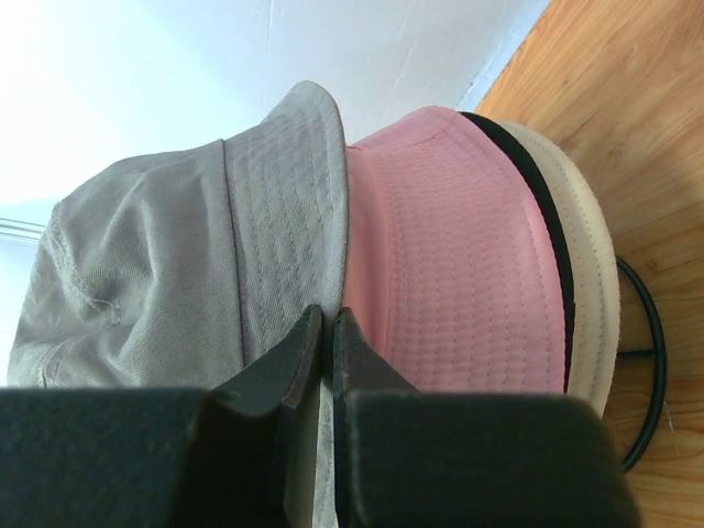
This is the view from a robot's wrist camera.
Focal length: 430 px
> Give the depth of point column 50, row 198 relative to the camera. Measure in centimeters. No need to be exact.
85
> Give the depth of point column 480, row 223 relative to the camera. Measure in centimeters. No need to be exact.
17
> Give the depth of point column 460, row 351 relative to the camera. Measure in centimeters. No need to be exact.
15
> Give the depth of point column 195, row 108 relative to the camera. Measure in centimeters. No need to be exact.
56
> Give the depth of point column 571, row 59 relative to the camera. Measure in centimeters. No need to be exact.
31
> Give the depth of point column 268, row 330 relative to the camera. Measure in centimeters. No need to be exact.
15
